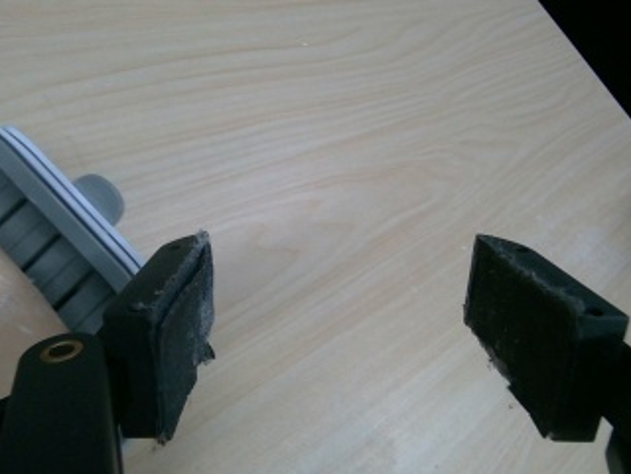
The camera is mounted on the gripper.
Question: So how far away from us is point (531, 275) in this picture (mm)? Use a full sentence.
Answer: The depth of point (531, 275) is 78 mm.

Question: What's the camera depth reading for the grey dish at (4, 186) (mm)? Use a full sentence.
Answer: From where the picture was taken, the grey dish at (4, 186) is about 137 mm away.

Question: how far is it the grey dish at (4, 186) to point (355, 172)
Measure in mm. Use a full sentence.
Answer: From the grey dish at (4, 186) to point (355, 172) it is 187 mm.

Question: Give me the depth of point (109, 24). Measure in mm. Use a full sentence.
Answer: The z-distance from the camera to point (109, 24) is 236 mm.

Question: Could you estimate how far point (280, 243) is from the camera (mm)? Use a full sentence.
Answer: Measured from the camera, point (280, 243) is 227 mm away.

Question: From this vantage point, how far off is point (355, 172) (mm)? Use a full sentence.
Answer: The photo places point (355, 172) at a depth of 271 mm.

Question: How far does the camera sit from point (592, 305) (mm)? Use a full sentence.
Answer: The camera sees point (592, 305) at a depth of 68 mm.

